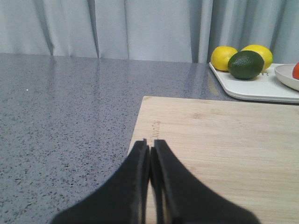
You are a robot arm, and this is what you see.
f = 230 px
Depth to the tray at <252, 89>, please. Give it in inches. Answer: 18.9
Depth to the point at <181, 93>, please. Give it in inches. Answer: 17.7
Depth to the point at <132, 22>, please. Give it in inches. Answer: 26.0
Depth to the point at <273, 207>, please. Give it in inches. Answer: 7.3
